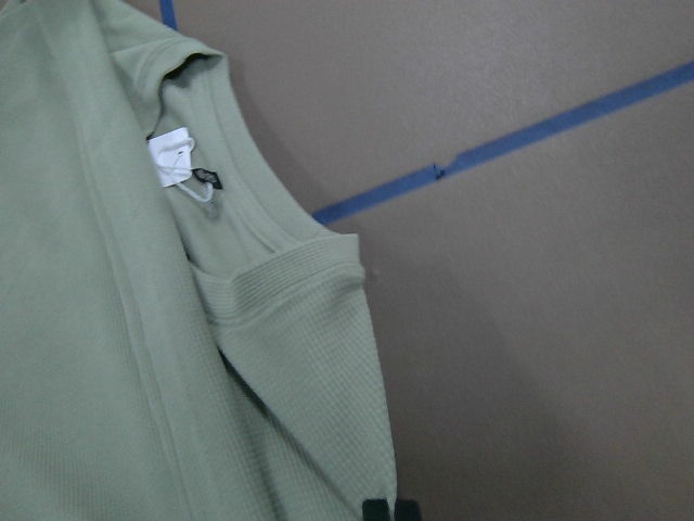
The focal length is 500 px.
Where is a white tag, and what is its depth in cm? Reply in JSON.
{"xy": [169, 149], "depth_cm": 30.2}
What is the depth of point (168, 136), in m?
0.31
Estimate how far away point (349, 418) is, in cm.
21.1
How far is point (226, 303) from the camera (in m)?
0.25
